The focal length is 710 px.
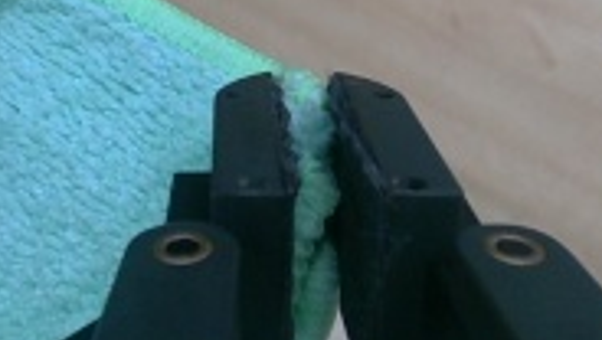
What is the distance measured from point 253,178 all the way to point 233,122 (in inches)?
0.53

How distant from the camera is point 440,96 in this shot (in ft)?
0.635

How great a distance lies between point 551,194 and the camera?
17.6 centimetres

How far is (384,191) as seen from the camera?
7.6 cm

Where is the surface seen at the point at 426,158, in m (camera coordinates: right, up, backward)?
(0.014, 0.001, -0.081)

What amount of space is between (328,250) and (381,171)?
0.062ft

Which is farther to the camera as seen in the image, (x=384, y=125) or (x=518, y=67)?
(x=518, y=67)

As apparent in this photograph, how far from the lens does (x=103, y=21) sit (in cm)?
12.1

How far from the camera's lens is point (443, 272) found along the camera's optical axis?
0.076 meters

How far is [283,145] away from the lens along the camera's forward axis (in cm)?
8.4

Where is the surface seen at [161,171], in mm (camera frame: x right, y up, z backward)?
(-20, 0, -102)

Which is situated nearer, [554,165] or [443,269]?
[443,269]

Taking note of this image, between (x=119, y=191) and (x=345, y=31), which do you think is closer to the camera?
(x=119, y=191)

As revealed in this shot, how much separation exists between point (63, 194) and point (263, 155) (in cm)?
4.1

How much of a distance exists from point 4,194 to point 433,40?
0.439 ft

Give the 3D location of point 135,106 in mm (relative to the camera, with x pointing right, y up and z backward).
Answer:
(-26, 10, -110)

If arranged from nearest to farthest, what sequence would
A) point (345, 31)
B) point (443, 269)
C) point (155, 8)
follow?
point (443, 269) < point (155, 8) < point (345, 31)

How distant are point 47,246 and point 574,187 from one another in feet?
0.413

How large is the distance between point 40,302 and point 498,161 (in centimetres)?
12.0

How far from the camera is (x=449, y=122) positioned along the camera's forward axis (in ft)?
0.619

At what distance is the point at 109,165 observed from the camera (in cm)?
10.6

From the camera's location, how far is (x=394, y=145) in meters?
0.084

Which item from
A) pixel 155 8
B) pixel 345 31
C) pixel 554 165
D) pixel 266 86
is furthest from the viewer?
pixel 345 31
